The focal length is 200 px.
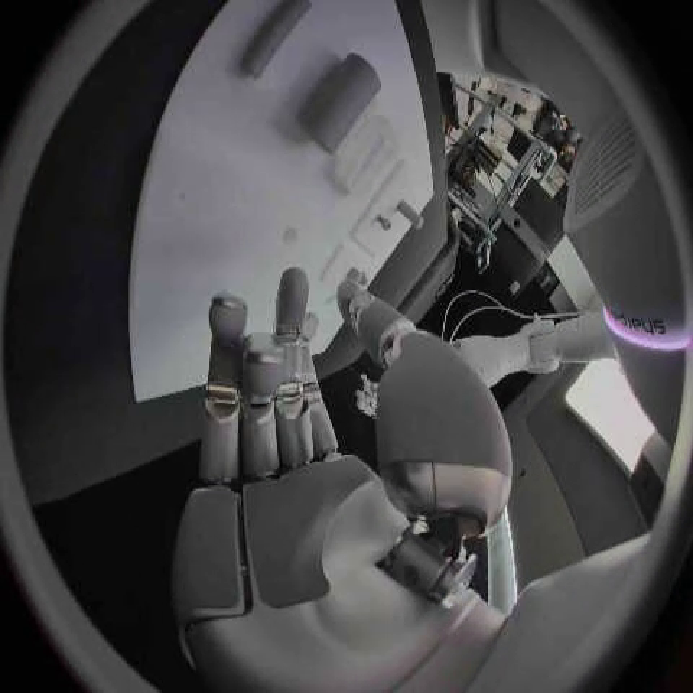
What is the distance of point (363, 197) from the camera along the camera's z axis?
8.32 inches

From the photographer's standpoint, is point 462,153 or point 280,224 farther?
point 462,153

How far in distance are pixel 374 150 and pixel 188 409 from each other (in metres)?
0.365

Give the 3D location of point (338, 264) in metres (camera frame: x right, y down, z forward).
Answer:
(-0.004, -0.096, 0.278)

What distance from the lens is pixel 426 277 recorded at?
1.008m

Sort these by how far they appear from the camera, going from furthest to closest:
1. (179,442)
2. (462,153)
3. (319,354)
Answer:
(462,153) → (319,354) → (179,442)

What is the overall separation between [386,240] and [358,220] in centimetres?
10.5

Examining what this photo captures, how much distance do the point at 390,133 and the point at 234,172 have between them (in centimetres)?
16.7

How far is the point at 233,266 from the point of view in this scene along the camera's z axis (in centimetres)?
15.8

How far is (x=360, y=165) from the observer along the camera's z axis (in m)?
0.173

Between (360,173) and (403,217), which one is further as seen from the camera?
(403,217)

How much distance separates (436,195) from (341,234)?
0.268 metres

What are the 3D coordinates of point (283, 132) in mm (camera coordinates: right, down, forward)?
(-43, -128, 108)

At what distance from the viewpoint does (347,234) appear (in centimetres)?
24.3

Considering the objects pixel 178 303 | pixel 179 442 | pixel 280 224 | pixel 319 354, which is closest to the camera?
pixel 178 303

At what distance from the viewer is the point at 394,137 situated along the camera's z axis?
17.0 cm

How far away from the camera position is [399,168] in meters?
0.209

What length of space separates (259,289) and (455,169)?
1.286 m

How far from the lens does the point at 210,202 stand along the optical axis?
0.106m

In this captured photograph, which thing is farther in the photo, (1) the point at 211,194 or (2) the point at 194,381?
(2) the point at 194,381

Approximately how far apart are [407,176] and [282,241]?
0.197 metres

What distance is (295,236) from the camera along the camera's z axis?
18.9 centimetres

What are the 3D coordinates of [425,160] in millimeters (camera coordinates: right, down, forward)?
(128, -226, 231)
